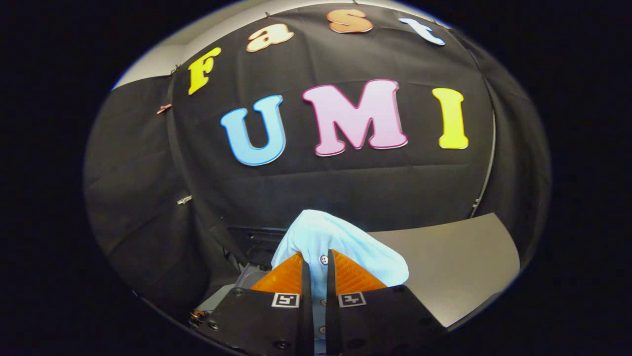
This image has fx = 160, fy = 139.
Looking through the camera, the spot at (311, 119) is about 57.2 cm away.
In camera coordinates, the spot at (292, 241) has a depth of 16.4 cm.
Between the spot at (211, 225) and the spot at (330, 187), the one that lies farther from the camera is the spot at (211, 225).
